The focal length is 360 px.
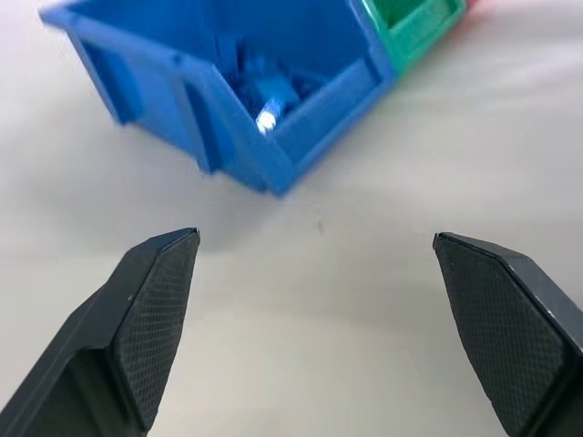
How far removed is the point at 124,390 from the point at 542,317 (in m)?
0.073

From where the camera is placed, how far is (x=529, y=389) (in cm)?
6.3

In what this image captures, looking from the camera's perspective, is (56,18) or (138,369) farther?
(56,18)

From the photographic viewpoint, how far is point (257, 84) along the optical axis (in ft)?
0.851

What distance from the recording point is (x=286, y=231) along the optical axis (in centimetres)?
19.2

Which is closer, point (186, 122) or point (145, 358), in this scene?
point (145, 358)

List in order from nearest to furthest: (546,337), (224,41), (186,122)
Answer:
(546,337)
(186,122)
(224,41)

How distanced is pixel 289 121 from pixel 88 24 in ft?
0.432

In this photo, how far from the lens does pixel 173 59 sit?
0.168 metres

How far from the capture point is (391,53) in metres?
0.225

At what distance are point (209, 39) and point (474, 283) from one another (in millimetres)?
266

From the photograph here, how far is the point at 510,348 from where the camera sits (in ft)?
0.224

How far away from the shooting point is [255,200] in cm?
21.0

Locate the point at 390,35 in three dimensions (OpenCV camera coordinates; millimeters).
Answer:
(63, -118, 225)

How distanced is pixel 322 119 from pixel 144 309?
15.4 centimetres

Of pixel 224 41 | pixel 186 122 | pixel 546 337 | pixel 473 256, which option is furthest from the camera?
pixel 224 41

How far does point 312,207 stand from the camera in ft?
0.662

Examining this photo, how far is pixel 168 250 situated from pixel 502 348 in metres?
0.072

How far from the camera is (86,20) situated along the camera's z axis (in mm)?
206

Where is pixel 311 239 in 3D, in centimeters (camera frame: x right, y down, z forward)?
(1.1, 1.0, 18.4)

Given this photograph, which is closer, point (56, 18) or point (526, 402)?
point (526, 402)

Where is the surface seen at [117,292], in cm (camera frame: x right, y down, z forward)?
(-3.2, 1.3, 6.5)

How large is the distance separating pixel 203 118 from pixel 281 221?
6.8cm
